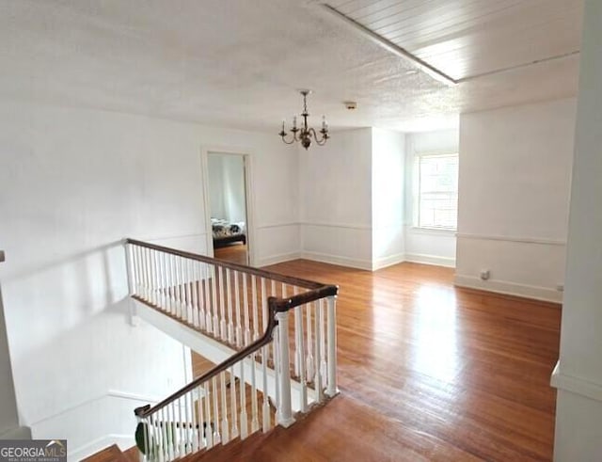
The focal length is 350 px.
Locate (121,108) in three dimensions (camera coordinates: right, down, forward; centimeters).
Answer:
(-221, -151, 433)

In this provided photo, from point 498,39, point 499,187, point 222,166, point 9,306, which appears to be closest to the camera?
point 498,39

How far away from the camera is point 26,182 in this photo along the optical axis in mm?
3914

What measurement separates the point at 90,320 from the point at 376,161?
489 cm

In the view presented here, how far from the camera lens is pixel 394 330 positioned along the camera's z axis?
144 inches

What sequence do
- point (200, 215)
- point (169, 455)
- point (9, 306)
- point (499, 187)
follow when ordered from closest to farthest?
point (169, 455)
point (9, 306)
point (499, 187)
point (200, 215)

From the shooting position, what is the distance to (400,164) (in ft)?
22.0

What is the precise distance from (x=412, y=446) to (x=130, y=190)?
4392 millimetres

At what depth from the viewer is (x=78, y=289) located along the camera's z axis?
171 inches

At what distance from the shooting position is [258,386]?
10.4 ft

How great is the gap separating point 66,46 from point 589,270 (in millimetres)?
3262

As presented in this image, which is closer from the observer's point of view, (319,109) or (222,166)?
(319,109)

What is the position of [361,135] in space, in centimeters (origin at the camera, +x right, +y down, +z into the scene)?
(105, -166, 607)

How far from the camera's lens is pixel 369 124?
5.68 meters

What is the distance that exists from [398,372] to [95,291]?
380 cm

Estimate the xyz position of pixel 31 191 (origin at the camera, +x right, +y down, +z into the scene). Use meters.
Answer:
(-3.03, -0.44, 3.95)

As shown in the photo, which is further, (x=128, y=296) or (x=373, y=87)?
(x=128, y=296)

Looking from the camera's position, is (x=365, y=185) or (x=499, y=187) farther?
(x=365, y=185)

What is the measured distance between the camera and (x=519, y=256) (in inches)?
181

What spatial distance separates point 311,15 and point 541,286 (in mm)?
4324

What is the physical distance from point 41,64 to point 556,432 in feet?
13.2

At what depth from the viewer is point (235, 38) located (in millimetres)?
2295

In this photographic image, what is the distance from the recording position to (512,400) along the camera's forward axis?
243cm
